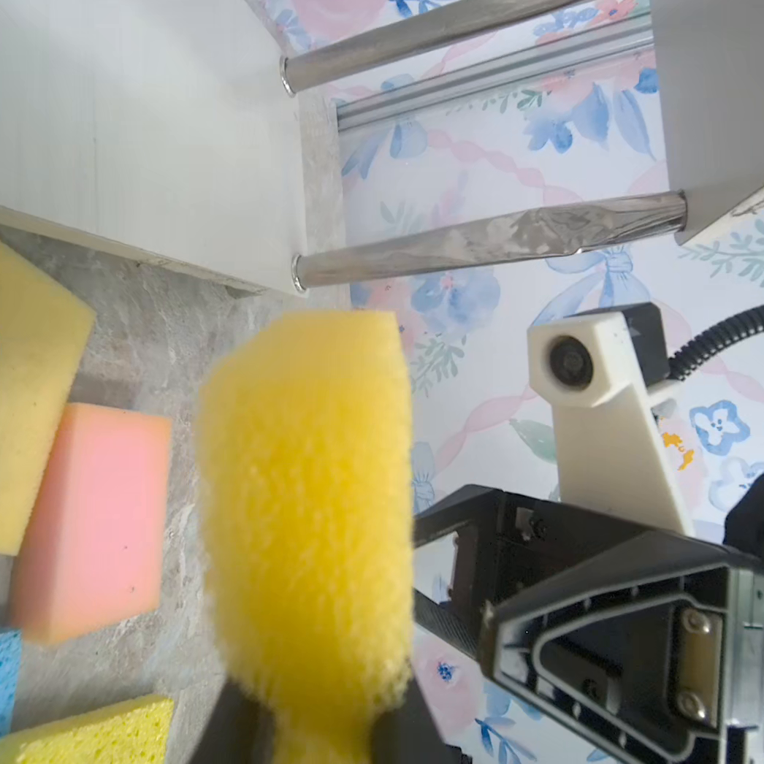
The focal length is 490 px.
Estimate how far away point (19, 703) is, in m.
0.230
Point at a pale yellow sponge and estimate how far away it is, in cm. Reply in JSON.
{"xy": [297, 656], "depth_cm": 6.5}
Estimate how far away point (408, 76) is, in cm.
75.2
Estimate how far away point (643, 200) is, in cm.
31.0
